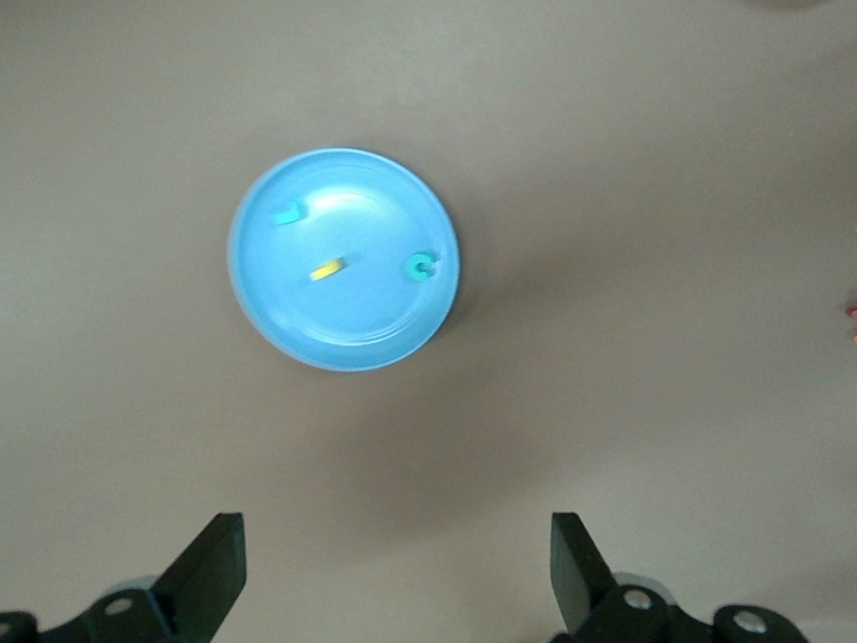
> How would the gripper need to translate, in its own coordinates, for its tips to touch the blue plate located at (343, 248)? In cm, please.
7.0 centimeters left, 10.6 centimeters up and 31.0 centimeters forward to reach the blue plate located at (343, 248).
